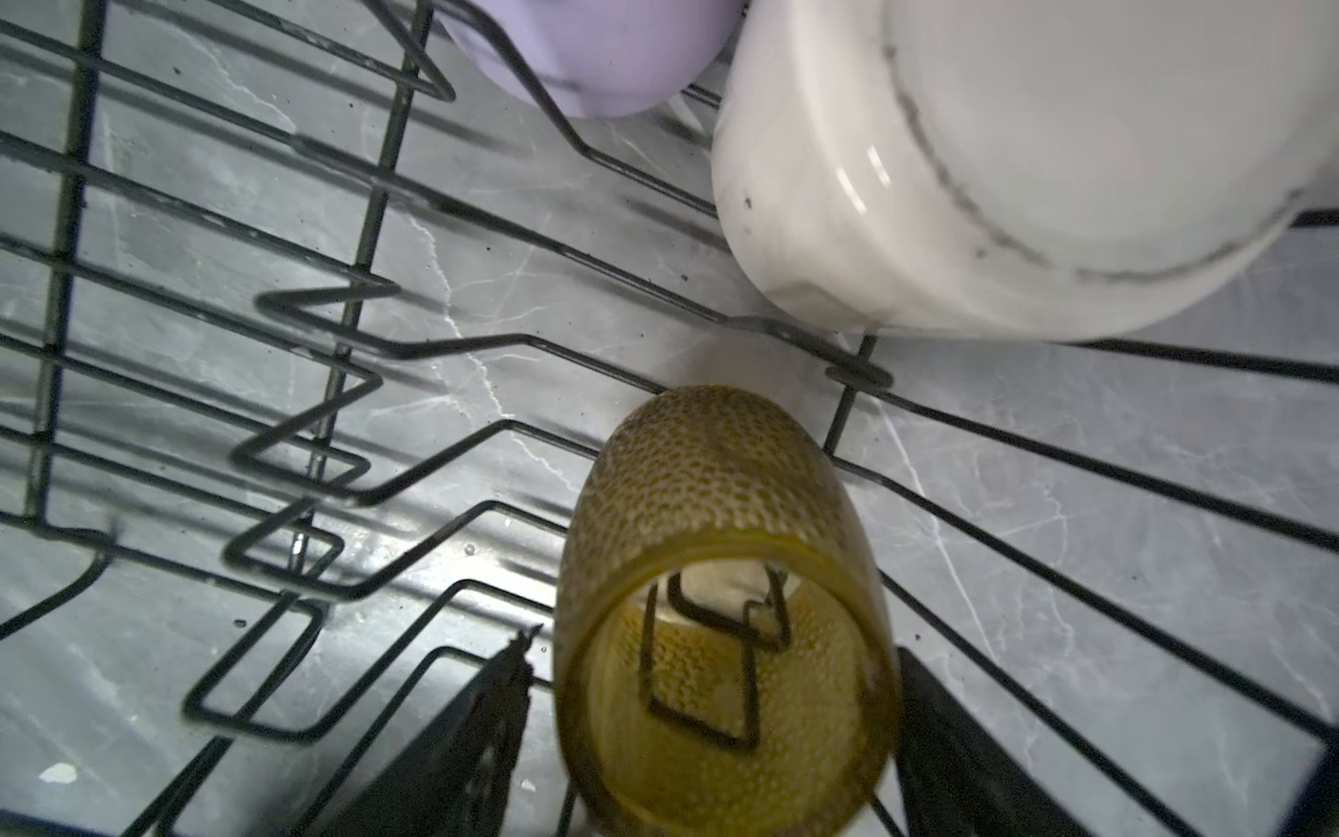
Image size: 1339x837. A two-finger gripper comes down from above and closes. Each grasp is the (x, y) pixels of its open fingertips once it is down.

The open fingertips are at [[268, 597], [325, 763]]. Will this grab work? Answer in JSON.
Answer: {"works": true}

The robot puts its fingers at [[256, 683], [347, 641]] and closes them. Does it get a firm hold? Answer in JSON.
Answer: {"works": false, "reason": "finger_hits_object"}

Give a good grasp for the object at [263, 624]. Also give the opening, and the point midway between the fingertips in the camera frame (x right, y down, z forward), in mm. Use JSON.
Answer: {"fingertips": [[293, 707], [310, 615]], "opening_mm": 33, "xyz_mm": [-132, 80, 154]}

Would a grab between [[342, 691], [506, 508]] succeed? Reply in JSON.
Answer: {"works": false, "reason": "slips"}

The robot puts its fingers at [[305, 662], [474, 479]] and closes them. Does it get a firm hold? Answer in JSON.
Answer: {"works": true}

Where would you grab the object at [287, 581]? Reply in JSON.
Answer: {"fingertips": [[257, 475], [411, 592]]}

